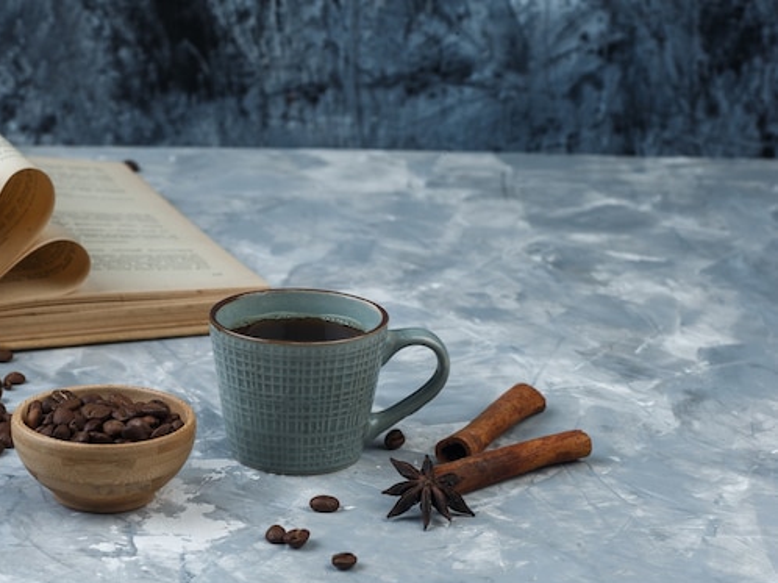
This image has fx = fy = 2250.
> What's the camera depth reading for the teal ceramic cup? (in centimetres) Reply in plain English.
Somewhere near 98.2cm.
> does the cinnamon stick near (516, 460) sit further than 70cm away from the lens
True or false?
true
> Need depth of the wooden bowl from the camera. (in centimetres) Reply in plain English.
I'd estimate 93.1cm.
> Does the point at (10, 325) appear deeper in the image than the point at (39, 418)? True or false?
true
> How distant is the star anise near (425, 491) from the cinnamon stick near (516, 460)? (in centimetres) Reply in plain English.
That's roughly 5.9cm.
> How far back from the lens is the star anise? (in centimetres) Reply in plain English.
I'd estimate 96.0cm.
